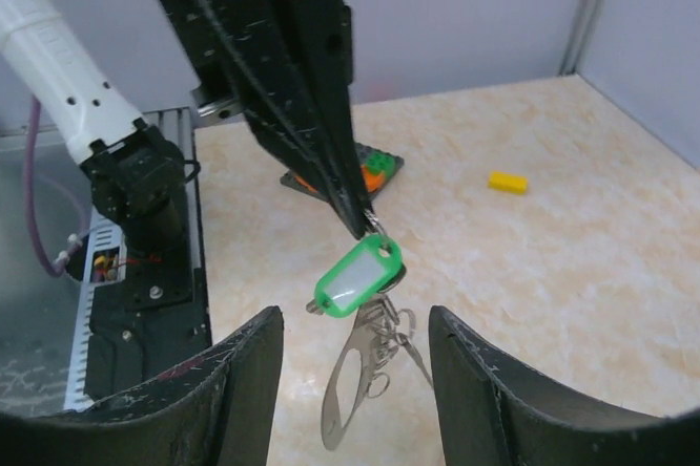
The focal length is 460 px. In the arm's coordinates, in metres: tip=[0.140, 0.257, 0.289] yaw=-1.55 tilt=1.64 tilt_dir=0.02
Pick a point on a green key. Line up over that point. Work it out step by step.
Green key: pixel (369, 267)
Spot straight below the gripper: below the image
Offset right in the image: about 0.006 m
Offset up in the image: about 0.050 m
Image right, in the arm's axes = (cos(yaw), sin(yaw)) = (cos(-1.55), sin(-1.55)) = (0.021, -1.000)
Image up, in the arm's axes = (-sin(yaw), cos(yaw)) = (1.000, 0.021)
Move = offset right * image right + offset up * image up = 0.006 * (0.021, -1.000) + 0.050 * (1.000, 0.021) = (0.050, -0.005) m
Target = tip + move = (0.140, 0.257) + (0.050, -0.005) = (0.190, 0.252) m
Length of the move = sqrt(0.050^2 + (-0.005)^2) = 0.050 m
Lined up before the move (within 0.02 m)? 0.050 >= 0.02, so no
